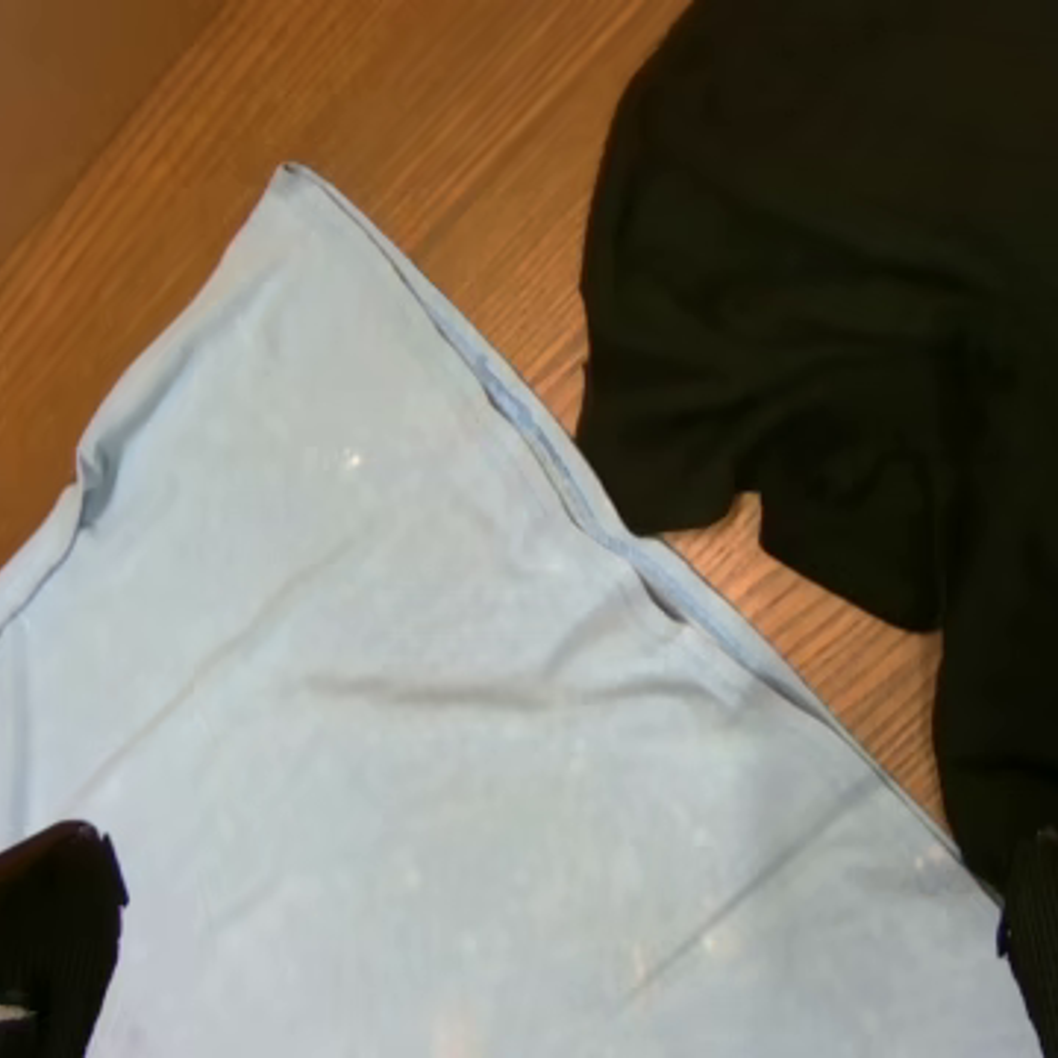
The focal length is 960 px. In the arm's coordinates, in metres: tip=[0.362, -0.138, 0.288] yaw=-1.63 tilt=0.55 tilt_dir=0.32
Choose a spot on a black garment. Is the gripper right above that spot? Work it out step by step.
Black garment: pixel (1050, 263)
Going straight down, the gripper lands at: (726, 669)
Gap right in the image ≈ 0.121 m
Gap up in the image ≈ 0.153 m
Image right, in the arm's axes = (cos(yaw), sin(yaw)) = (cos(-1.63), sin(-1.63)) = (-0.059, -0.998)
Image up, in the arm's axes = (-sin(yaw), cos(yaw)) = (0.998, -0.059)
Move = gap right · image right + gap up · image up = 0.121 · (-0.059, -0.998) + 0.153 · (0.998, -0.059) = (0.146, -0.130) m
New position = tip + move = (0.362, -0.138) + (0.146, -0.130) = (0.508, -0.268) m
Distance to move = √(0.146² + (-0.130)²) = 0.195 m
Lined up (within 0.02 m)? 0.195 ≥ 0.02, so no
